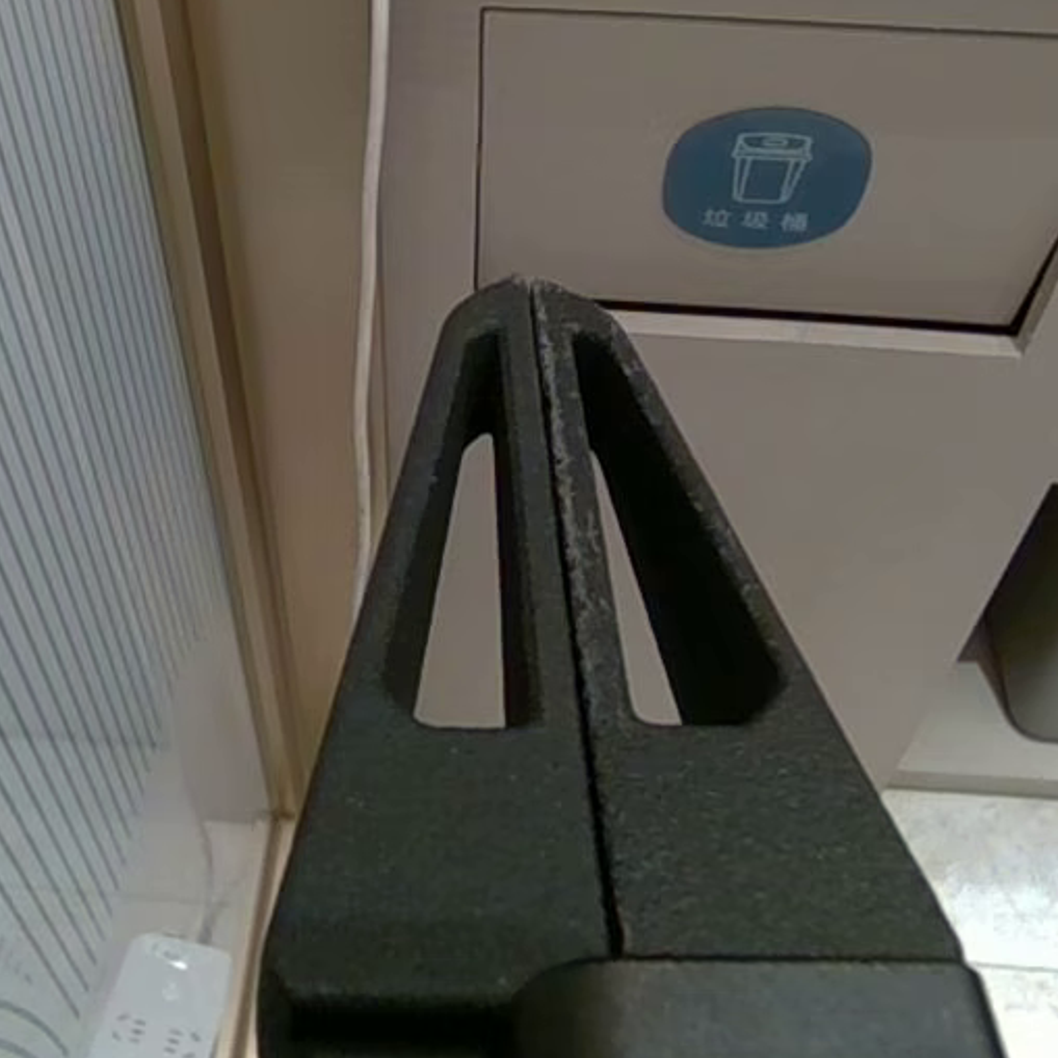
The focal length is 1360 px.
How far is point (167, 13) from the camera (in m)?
0.529
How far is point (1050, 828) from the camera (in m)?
1.142
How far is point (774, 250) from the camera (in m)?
0.726
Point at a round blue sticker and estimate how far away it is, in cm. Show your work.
Pixel: (768, 169)
Edge pixels: (664, 177), (867, 177)
Size in pixels = 867 − 664 = 203 px
Physical size ≈ 10.1 cm
Depth = focal length × physical size ÷ size in pixels = 1360 × 10.1 ÷ 203 = 67.7 cm
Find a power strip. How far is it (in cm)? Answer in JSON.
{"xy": [167, 1000], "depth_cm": 71.3}
